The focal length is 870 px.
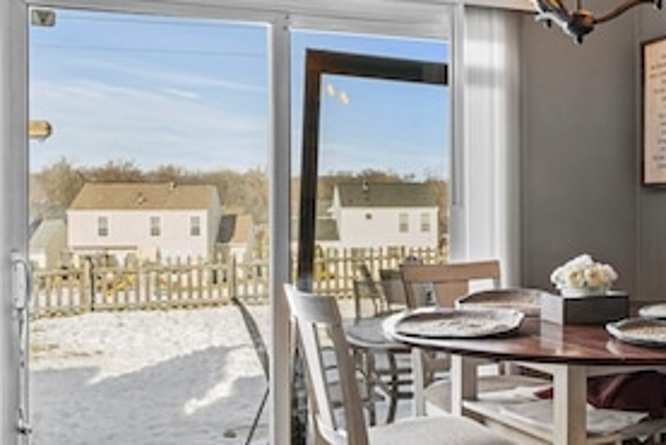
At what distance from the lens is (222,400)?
3306mm

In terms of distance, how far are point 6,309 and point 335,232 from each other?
3.75 feet

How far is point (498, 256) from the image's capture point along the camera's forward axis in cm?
337

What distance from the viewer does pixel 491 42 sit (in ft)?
11.1

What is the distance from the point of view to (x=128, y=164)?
3.19 metres

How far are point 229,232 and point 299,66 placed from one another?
0.68 meters

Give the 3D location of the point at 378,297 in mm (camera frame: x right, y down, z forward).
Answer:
(188, 292, 3421)

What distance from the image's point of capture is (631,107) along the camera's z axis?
11.7ft

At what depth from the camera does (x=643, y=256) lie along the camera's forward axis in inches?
140

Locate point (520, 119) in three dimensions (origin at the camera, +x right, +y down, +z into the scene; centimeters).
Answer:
(75, -41, 339)

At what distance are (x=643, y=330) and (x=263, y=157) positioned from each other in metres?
1.64

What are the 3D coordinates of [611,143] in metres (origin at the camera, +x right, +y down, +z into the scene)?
(1.19, -0.34, 3.56)

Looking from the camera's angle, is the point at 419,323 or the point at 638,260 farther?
the point at 638,260

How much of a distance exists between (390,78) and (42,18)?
1244 mm

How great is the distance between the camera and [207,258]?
327cm

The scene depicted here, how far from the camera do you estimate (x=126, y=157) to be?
10.5 ft

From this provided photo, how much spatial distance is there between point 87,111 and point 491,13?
60.9 inches

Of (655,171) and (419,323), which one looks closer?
(419,323)

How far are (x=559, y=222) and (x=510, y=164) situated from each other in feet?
1.17

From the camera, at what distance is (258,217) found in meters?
3.29
